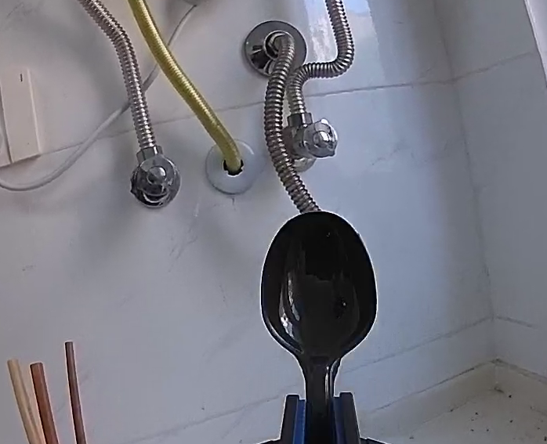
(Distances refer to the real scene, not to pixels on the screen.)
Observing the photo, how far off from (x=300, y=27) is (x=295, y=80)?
9.6 cm

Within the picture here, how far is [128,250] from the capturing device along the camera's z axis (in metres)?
0.449

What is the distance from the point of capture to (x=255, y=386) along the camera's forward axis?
1.585ft

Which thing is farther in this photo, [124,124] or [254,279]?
[254,279]

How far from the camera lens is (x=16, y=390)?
23.4 cm

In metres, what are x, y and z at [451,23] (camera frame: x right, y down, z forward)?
(0.207, -0.247, 0.521)

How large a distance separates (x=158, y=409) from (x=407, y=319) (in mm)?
295

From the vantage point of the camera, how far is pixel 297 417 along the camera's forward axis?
0.105 m

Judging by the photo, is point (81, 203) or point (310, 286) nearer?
point (310, 286)

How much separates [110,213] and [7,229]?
0.346 ft

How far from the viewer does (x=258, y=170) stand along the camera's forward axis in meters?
0.481

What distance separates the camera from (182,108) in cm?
45.9

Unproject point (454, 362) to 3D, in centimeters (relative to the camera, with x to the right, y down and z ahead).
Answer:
(22.5, 17.2, 55.0)

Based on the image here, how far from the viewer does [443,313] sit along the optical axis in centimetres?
54.4

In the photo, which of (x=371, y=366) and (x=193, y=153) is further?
(x=371, y=366)

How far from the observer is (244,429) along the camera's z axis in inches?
18.86

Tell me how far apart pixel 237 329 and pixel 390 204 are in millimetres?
214
